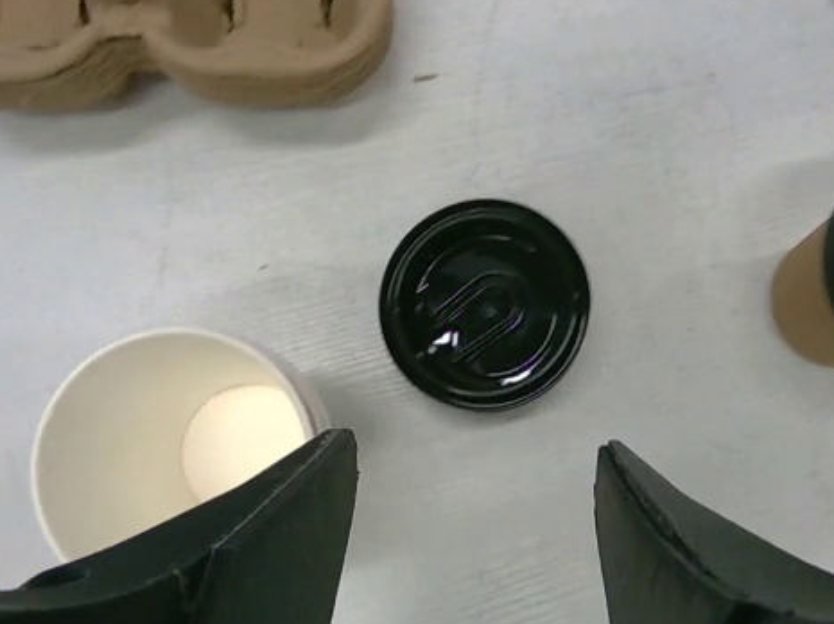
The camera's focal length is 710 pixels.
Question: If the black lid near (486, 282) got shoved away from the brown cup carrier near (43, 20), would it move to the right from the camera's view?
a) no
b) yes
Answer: b

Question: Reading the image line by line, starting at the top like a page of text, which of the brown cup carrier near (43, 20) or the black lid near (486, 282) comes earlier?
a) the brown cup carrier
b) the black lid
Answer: a

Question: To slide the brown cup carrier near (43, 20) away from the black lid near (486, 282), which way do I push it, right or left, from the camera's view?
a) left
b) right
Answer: a

